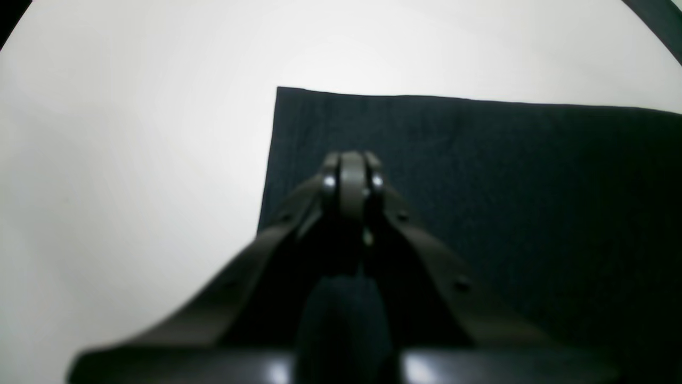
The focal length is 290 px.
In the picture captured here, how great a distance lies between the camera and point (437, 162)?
19.6cm

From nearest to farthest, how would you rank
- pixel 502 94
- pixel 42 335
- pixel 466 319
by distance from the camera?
pixel 466 319
pixel 42 335
pixel 502 94

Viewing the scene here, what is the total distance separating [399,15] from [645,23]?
0.240m

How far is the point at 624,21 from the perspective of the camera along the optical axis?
27.2 cm

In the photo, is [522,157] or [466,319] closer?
[466,319]

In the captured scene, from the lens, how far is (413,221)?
0.287 ft

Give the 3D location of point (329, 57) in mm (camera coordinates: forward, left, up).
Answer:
(242, 14, 115)

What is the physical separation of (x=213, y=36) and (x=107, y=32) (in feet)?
0.311

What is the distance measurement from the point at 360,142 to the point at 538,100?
149 millimetres

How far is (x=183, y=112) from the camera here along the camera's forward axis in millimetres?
216

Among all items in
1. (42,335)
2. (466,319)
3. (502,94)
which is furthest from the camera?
(502,94)

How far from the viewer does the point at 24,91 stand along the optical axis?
223 mm

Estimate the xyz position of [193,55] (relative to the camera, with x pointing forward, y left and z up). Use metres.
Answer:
(0.240, 0.128, 0.116)

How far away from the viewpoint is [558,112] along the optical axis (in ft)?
0.731

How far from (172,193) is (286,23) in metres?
0.177

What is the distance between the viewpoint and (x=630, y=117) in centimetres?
22.2

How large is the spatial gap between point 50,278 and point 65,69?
0.570 ft

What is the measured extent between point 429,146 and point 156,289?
193mm

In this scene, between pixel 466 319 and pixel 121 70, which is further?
pixel 121 70

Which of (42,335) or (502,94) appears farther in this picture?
(502,94)

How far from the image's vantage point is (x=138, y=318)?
16.0 cm

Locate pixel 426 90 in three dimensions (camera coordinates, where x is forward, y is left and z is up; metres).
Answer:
(0.230, -0.063, 0.083)

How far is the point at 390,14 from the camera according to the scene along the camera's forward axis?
265mm
